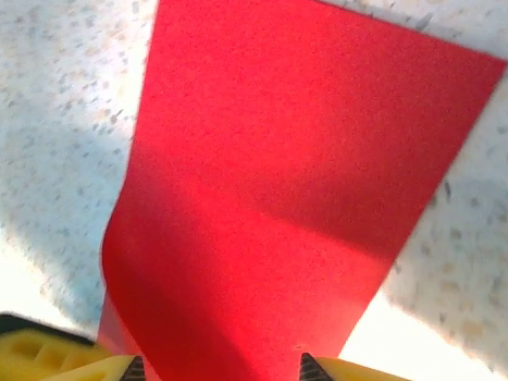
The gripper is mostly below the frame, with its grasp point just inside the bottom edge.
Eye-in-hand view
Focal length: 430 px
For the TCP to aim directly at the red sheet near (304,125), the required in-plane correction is 2.0 cm right and 4.5 cm up.
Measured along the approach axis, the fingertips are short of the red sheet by 3.9 cm.
